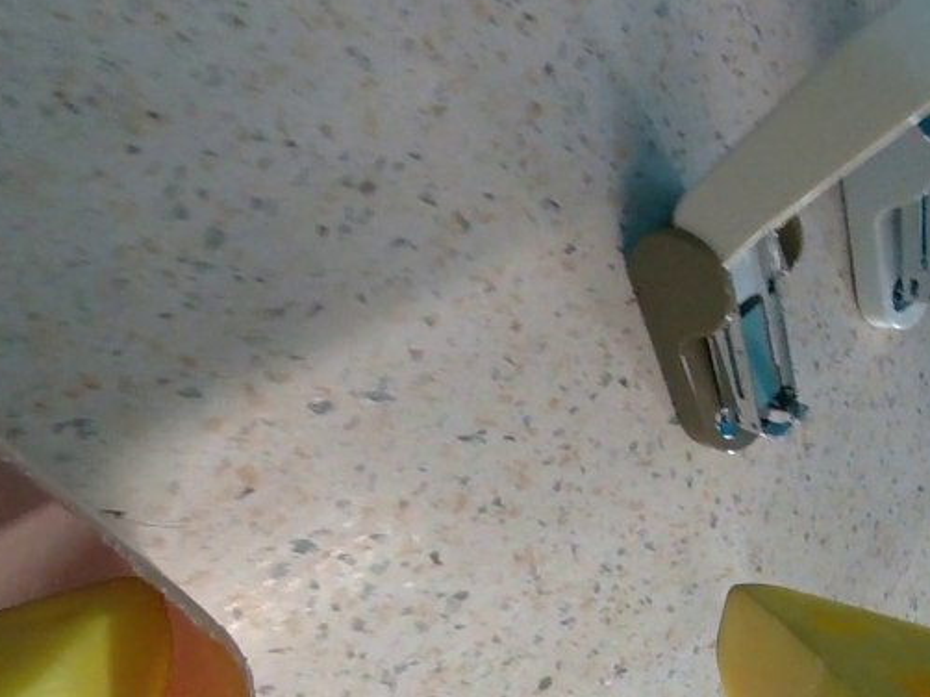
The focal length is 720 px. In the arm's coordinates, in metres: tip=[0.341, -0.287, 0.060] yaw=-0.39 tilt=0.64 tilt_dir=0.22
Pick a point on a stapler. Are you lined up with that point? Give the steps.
Stapler: pixel (704, 273)
Where the gripper would land, going straight down: (310, 513)
Gap right in the image ≈ 0.077 m
Gap up in the image ≈ 0.045 m
Image right, in the arm's axes = (cos(yaw), sin(yaw)) = (cos(-0.39), sin(-0.39)) = (0.925, -0.380)
Image up, in the arm's axes = (-sin(yaw), cos(yaw)) = (0.380, 0.925)
Move = gap right * image right + gap up * image up = 0.077 * (0.925, -0.380) + 0.045 * (0.380, 0.925) = (0.088, 0.012) m
Goal = tip + move = (0.341, -0.287) + (0.088, 0.012) = (0.429, -0.275) m
Distance to move = sqrt(0.088^2 + 0.012^2) = 0.089 m
Lined up (within 0.02 m)? 0.089 >= 0.02, so no
